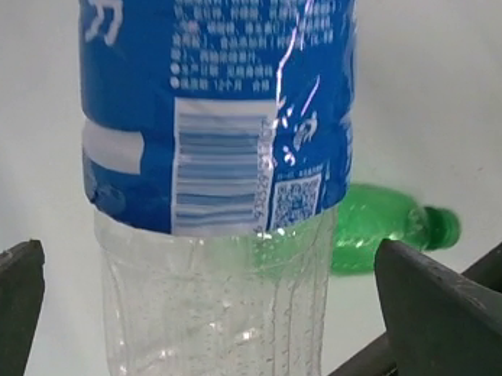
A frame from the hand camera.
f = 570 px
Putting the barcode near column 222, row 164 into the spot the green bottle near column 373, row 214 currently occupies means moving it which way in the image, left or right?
right
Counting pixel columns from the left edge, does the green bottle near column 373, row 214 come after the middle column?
yes
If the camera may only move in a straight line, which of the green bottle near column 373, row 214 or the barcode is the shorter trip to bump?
the barcode
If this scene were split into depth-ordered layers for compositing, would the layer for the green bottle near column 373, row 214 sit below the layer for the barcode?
yes
